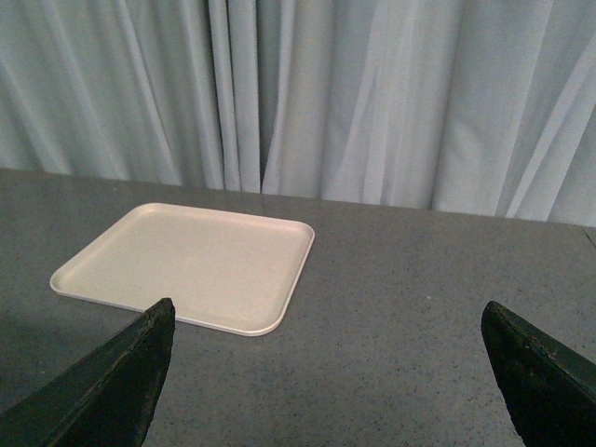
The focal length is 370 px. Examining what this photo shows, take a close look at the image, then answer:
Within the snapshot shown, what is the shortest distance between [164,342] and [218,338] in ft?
1.04

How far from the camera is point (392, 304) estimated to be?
0.43m

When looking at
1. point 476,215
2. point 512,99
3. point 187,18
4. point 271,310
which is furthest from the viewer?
point 476,215

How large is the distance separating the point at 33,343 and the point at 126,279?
0.12m

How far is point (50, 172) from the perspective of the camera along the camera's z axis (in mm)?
781

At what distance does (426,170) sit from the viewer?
23.61 inches

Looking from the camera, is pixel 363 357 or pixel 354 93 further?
pixel 354 93

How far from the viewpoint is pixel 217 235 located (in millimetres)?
563

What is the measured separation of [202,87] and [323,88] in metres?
0.19

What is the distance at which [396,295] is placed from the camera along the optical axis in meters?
0.45

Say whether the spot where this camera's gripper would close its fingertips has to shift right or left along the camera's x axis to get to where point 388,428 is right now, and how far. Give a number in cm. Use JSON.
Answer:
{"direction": "right", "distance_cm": 6.8}

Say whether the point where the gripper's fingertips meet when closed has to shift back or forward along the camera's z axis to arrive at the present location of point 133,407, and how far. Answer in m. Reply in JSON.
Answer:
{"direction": "back", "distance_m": 0.021}

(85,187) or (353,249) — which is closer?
(353,249)

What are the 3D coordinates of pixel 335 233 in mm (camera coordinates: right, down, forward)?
(57, 8, 568)

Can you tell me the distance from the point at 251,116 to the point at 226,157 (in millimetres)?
94

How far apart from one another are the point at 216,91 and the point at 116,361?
59.0 cm

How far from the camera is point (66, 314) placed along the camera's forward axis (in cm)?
42.4

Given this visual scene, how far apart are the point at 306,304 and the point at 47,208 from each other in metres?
0.51

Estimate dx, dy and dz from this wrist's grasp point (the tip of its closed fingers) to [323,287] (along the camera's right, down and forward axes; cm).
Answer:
(2.3, 5.1, 35.9)

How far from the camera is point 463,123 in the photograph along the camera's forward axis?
20.34 inches

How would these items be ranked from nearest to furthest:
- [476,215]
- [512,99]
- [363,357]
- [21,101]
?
[363,357] < [512,99] < [476,215] < [21,101]

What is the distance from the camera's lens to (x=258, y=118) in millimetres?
597

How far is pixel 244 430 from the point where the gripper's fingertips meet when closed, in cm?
26.2

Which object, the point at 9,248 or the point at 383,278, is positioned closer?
the point at 383,278

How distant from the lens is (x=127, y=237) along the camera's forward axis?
0.56 metres

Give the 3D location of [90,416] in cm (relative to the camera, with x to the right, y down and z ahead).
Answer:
(-3.7, 3.3, 6.5)

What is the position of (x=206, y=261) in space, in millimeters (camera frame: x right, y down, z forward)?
(-126, 45, 508)
